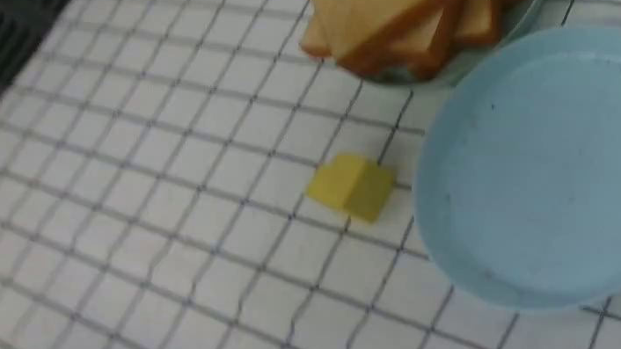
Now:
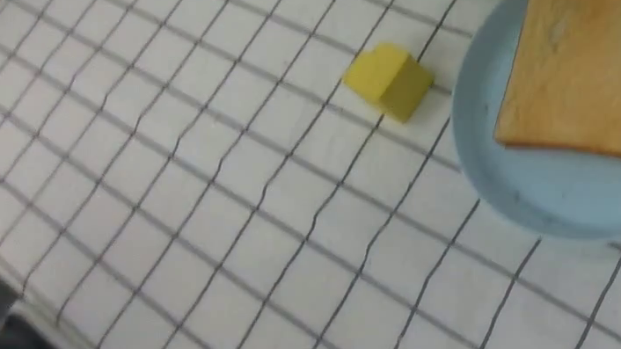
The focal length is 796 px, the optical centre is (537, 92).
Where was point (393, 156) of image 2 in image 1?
[364, 255]
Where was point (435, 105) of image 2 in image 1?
[400, 201]
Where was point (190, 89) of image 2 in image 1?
[158, 220]
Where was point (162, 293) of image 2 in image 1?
out of view
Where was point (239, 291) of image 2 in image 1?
out of view
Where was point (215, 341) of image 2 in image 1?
out of view
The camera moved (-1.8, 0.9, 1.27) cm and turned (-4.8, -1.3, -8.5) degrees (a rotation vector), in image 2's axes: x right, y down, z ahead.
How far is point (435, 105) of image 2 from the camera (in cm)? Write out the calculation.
Same point in image 1: (400, 201)
Lens distortion: small
Without the rotation = (400, 201) rotated by (4.8, 1.3, 8.5) degrees = (410, 114)
Parallax in x = 410 - 435 = -25 px
Pixels from centre = 410 - 537 = -127 px
Depth = (focal length · move right - pixels from centre · move ahead) / parallax = (796 · (-1.8) - (-127) · 1.27) / (-25) = (-1432.8 - (-161.29)) / (-25) = -1271.51 / (-25) = 50.9 cm
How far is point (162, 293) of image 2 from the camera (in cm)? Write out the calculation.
Same point in image 1: out of view, so can't triangulate
Depth ≈ 52.9 cm
